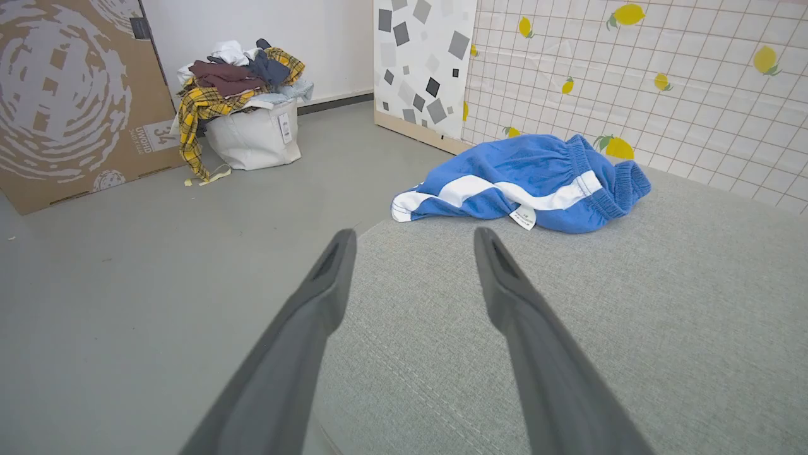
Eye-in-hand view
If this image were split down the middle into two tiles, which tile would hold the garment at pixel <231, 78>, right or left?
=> left
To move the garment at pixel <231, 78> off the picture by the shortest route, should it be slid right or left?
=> left
